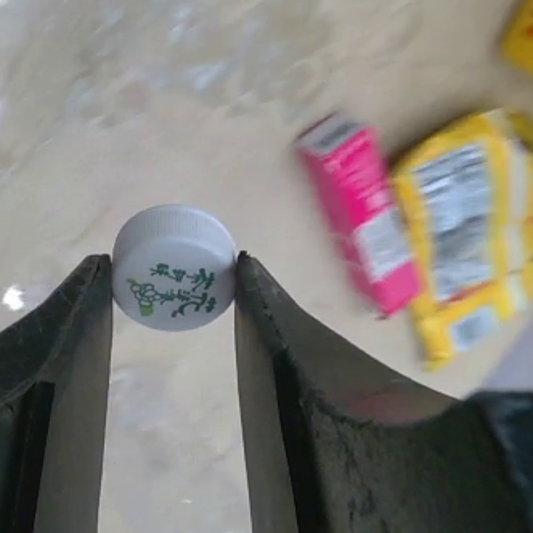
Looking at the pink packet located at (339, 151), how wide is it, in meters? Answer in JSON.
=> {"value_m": 0.044}
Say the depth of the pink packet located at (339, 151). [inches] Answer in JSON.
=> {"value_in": 15.2}
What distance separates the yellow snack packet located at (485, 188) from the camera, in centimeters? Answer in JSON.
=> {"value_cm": 44.4}
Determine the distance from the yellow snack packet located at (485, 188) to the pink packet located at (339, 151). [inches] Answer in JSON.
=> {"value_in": 5.3}
